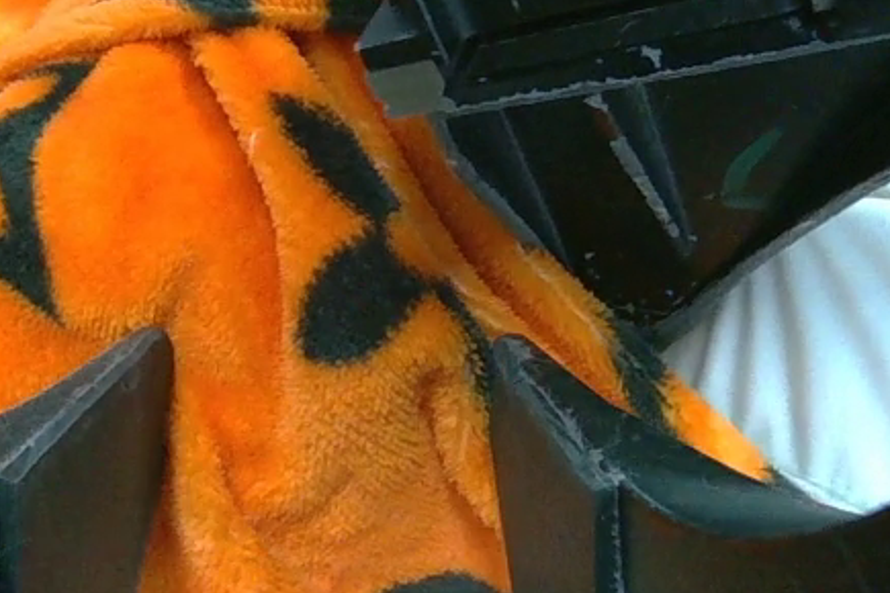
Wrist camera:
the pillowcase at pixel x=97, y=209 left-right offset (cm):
left by 4
